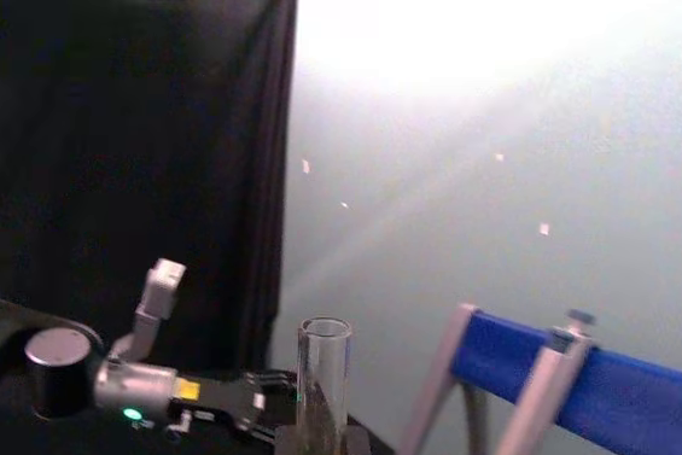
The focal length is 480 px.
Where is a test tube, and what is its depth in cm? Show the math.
Position in the image: (316, 453)
Opposite edges: (297, 426), (345, 427)
Apparent span = √((345 - 297)² + (427 - 426)²) = 48 px
True span ≈ 1.5 cm
Distance = focal length · true span / apparent span = 480 · 1.5 / 48 = 15.0 cm
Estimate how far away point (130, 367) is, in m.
0.49
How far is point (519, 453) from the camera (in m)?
0.36
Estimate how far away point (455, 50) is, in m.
0.66
